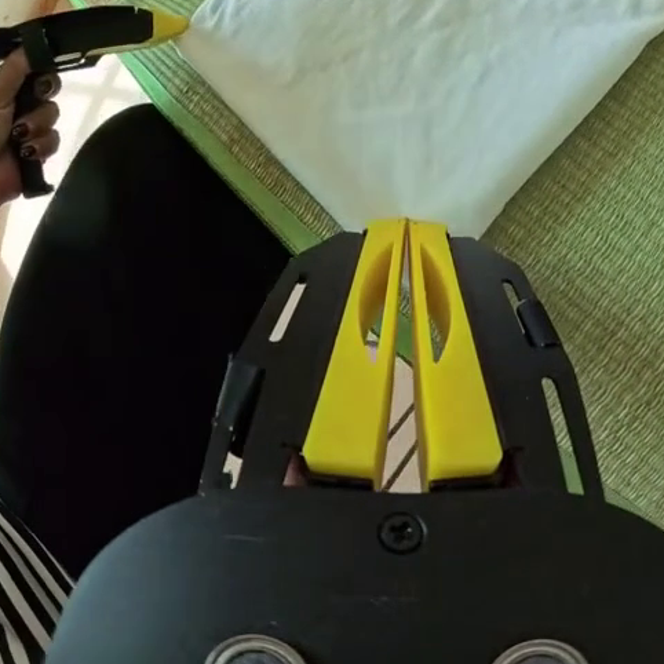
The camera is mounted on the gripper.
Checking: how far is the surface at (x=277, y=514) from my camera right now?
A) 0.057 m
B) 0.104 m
A
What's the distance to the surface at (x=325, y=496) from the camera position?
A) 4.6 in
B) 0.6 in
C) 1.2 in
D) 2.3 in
D
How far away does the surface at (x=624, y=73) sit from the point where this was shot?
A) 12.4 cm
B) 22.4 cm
A
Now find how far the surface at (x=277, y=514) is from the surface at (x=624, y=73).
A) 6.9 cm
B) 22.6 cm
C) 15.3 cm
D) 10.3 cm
B
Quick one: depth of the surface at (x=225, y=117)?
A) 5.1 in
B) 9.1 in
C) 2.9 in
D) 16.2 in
B
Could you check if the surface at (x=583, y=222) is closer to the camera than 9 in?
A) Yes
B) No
A
